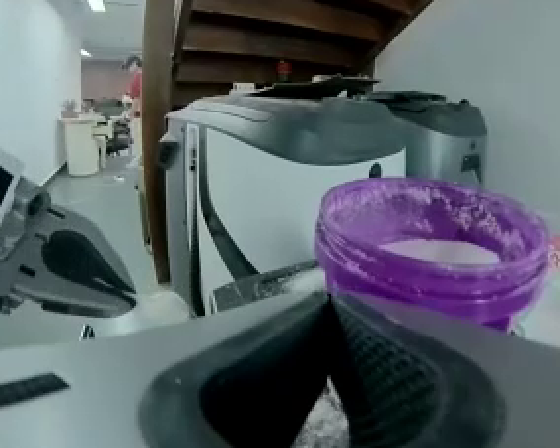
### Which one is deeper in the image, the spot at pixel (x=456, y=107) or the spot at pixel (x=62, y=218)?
spot at pixel (x=456, y=107)

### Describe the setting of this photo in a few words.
Indoors, beneath a wooden staircase

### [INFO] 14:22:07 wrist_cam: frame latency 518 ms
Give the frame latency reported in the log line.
518 ms

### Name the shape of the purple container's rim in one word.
Round

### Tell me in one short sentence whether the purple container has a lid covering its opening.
No, its opening is uncovered.

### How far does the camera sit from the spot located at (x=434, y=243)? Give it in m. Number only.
0.272

